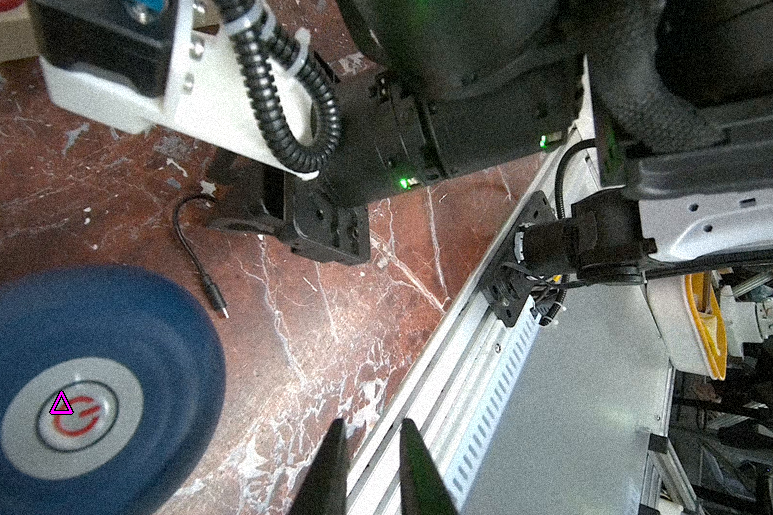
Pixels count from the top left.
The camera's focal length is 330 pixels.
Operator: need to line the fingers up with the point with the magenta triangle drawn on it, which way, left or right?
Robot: left
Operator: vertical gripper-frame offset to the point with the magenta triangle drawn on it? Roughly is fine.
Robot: up 12 mm
